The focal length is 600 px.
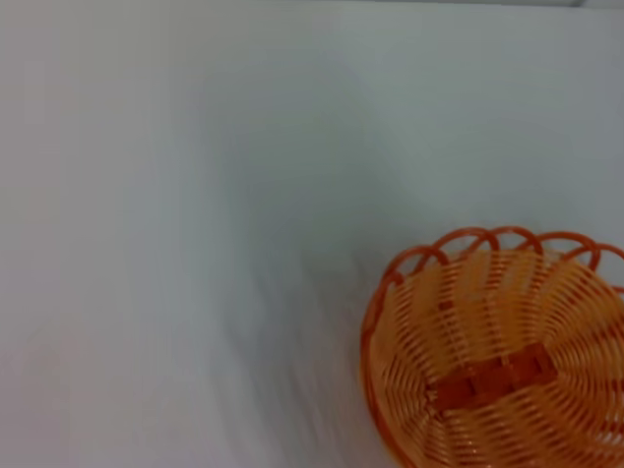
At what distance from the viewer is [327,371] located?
0.858ft

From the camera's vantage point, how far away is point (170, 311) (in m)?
0.25

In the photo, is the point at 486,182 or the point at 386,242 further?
the point at 486,182

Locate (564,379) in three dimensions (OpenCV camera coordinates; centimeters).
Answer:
(12.2, 7.0, 29.4)

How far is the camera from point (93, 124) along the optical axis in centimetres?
27.8

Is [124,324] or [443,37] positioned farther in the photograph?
[443,37]

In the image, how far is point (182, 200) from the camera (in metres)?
0.28

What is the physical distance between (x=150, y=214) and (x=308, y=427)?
115mm

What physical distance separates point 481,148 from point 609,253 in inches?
3.91

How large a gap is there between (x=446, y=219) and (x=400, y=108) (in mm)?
77

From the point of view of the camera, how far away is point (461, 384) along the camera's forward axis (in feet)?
0.90

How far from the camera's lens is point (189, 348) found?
0.801 feet

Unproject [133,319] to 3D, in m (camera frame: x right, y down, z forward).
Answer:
(-0.072, 0.034, 0.242)

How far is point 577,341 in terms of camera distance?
12.04 inches

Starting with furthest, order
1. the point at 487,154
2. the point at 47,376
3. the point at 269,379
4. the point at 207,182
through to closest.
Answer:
the point at 487,154 > the point at 207,182 > the point at 269,379 > the point at 47,376

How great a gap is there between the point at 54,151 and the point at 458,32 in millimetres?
284

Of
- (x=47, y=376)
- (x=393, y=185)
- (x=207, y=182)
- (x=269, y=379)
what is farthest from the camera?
(x=393, y=185)

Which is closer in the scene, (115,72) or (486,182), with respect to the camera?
(115,72)

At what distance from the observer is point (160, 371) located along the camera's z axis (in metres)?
0.24

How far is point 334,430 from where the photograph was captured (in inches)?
9.84

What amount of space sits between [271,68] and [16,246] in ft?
0.55

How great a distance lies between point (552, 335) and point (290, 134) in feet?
0.55

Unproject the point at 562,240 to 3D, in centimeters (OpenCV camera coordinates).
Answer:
(14.6, 0.4, 35.4)
